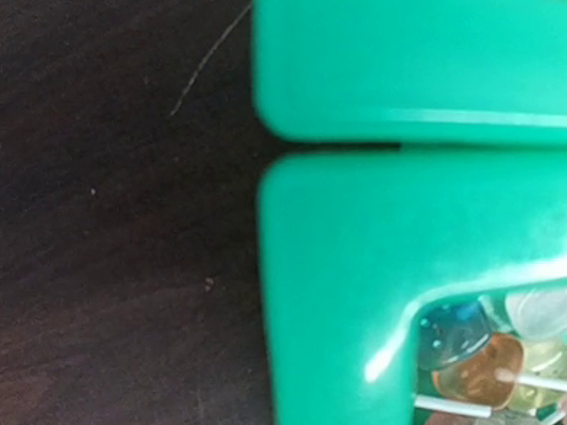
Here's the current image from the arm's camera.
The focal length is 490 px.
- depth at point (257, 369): 16.6 centimeters
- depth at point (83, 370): 16.5 centimeters
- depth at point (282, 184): 4.2 centimeters
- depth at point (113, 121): 15.5 centimeters
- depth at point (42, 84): 15.2 centimeters
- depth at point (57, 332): 16.3 centimeters
